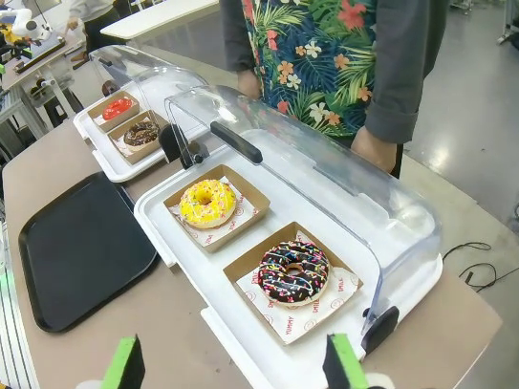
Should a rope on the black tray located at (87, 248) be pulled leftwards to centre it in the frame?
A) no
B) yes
A
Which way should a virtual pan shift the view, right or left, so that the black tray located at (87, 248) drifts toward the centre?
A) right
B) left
B
